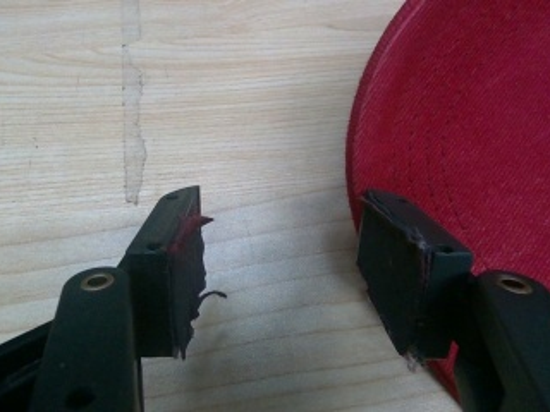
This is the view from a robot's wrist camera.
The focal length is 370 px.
Looking at the point at (x=19, y=107) and the point at (x=323, y=24), what sits nearer the lens is the point at (x=19, y=107).
Depth-wise, of the point at (x=112, y=38) and the point at (x=263, y=268), the nearer is the point at (x=263, y=268).
Depth comparison of the point at (x=341, y=342) and the point at (x=267, y=182): the farther is the point at (x=267, y=182).
The point at (x=341, y=342) and the point at (x=263, y=268) sit about 3.2cm from each other.
